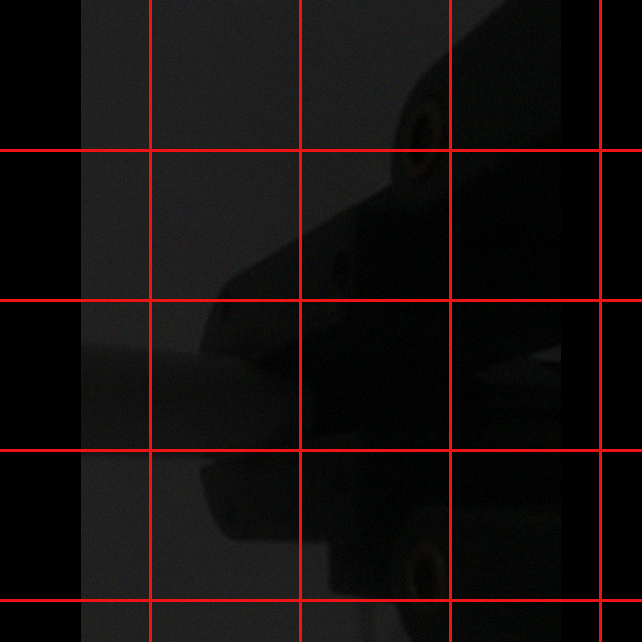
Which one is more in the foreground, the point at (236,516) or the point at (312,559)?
Between the point at (236,516) and the point at (312,559), the one closer to the camera is the point at (236,516).

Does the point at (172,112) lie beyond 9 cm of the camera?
yes

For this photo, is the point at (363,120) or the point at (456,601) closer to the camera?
Looking at the point at (363,120) and the point at (456,601), the camera sits closer to the point at (456,601).

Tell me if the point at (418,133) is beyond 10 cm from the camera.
no

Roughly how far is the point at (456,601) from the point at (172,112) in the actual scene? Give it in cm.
The 3D distance between the point at (456,601) and the point at (172,112) comes to 9.6 cm.

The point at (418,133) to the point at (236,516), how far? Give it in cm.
Taking depth into account, the point at (418,133) and the point at (236,516) are 4.6 cm apart.

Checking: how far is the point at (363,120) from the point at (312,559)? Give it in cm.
Between the point at (363,120) and the point at (312,559), the distance is 6.6 cm.

